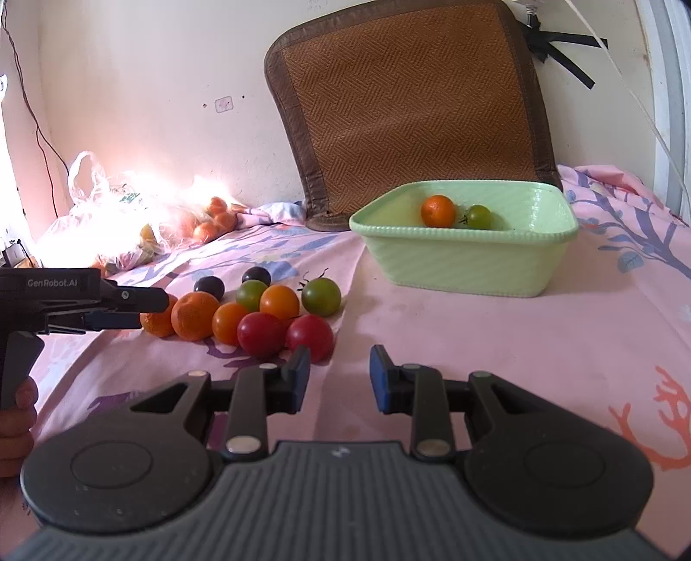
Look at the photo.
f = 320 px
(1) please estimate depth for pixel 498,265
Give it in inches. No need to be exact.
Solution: 7
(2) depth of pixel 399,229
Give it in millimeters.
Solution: 205
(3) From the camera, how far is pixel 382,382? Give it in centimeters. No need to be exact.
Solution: 10
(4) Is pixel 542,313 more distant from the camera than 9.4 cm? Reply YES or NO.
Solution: YES
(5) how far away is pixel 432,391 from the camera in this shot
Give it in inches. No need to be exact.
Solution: 3
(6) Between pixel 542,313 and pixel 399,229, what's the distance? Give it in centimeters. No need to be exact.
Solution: 11
